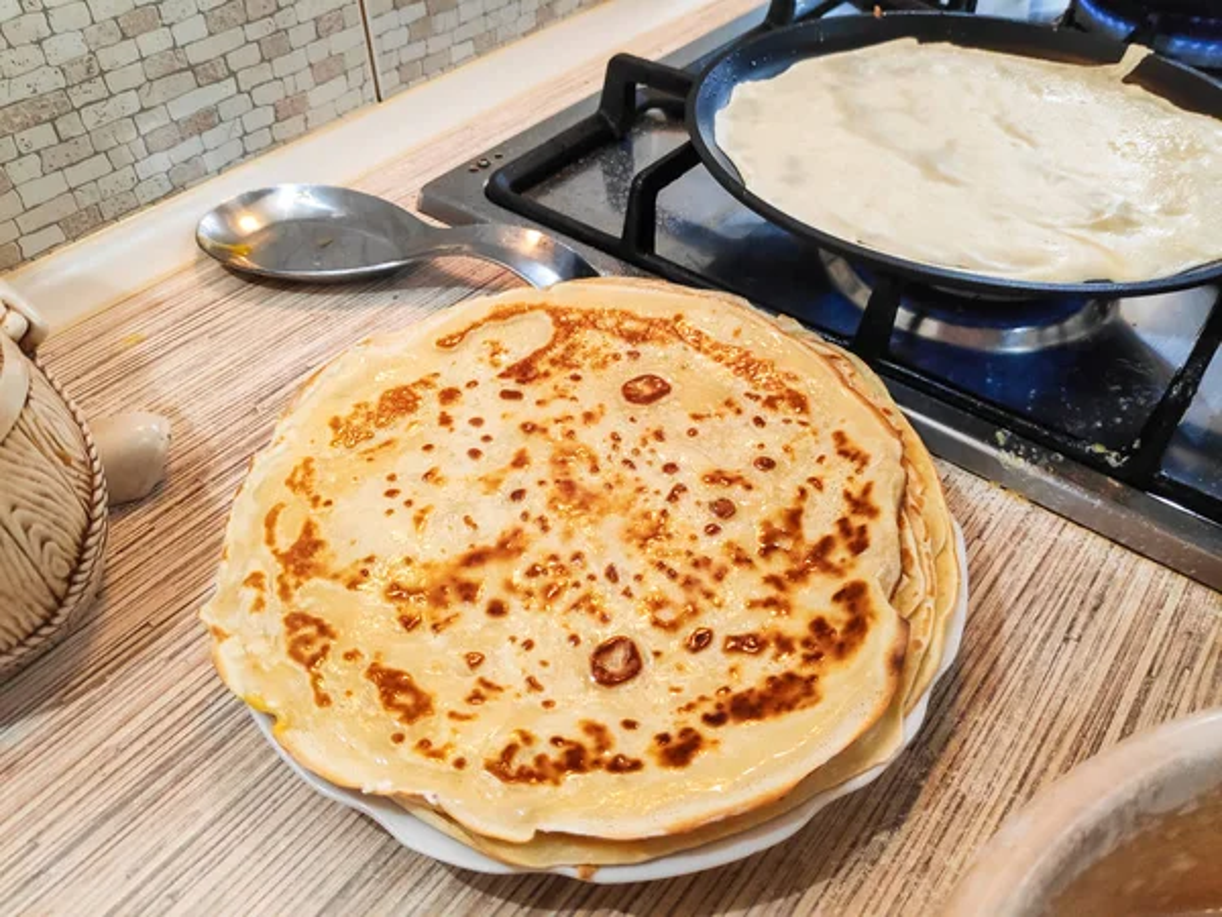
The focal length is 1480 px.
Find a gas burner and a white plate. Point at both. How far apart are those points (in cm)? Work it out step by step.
Gas burner: at (980, 314), depth ≈ 57.2 cm
White plate: at (654, 867), depth ≈ 40.1 cm
Difference across the image ≈ 21.2 cm
Depth difference = 57.2 - 40.1 = 17.1 cm
Straight-line distance = √(difference across the image² + depth difference²) = √(21.2² + 17.1²) = 27.2 cm
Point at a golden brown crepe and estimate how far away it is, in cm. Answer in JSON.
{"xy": [587, 569], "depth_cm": 46.1}
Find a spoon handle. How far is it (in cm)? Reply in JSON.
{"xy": [506, 251], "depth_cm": 58.5}
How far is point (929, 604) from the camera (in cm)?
43.9
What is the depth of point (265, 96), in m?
0.655
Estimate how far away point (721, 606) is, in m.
0.451
